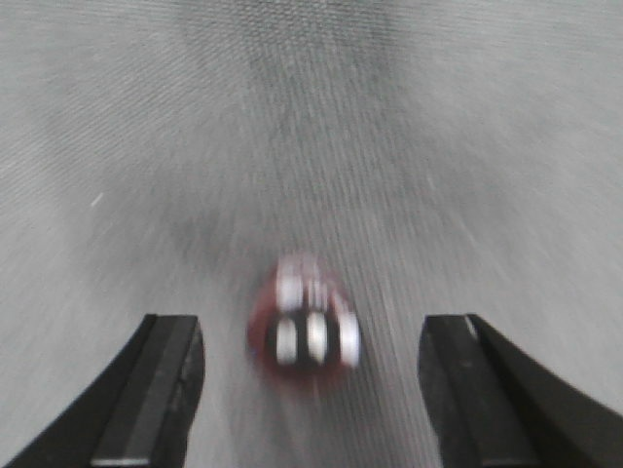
**Question:** Looking at this photo, what's the depth of the spot at <536, 162>? No need to be exact.
**Answer:** 0.17 metres

**Question:** Pick the farther one: the spot at <249, 103> or the spot at <30, 448>.
**Answer:** the spot at <249, 103>

**Question:** Is the gap between the camera and the spot at <391, 372> smaller than 0.4 metres? (yes/no)
**Answer:** yes

**Question:** distance from camera to the spot at <54, 342>? No need to be exact.
**Answer:** 0.17 metres

**Question:** please estimate depth for the spot at <64, 317>
No need to be exact.
**Answer:** 0.17 metres

